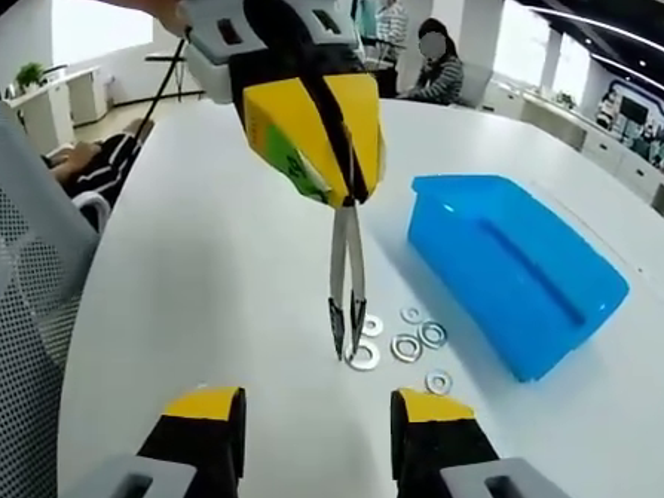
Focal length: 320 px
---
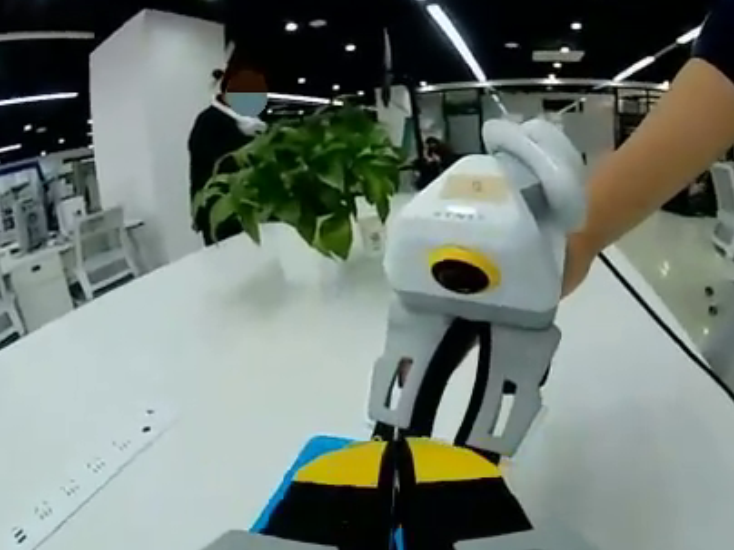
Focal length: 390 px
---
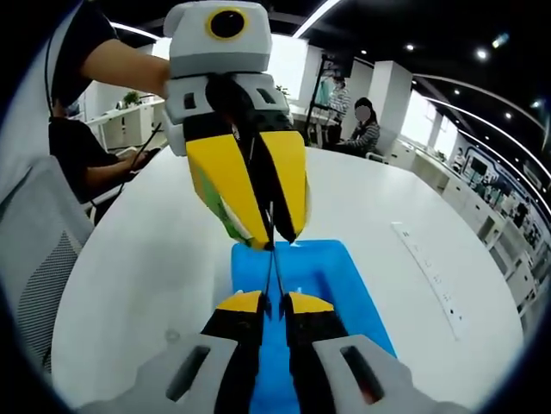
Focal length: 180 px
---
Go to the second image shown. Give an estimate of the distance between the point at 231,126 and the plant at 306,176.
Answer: about 917 mm
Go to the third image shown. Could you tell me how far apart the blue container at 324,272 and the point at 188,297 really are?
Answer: about 160 mm
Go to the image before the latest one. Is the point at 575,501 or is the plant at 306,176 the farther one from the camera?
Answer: the plant at 306,176
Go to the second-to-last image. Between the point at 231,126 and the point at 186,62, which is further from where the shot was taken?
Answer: the point at 186,62
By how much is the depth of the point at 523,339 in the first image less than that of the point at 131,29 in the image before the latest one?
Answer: 2150 mm
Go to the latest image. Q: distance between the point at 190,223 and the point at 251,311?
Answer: about 207 mm
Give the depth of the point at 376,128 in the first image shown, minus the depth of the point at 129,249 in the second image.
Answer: -2320 mm
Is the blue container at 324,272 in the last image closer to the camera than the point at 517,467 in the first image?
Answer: nope
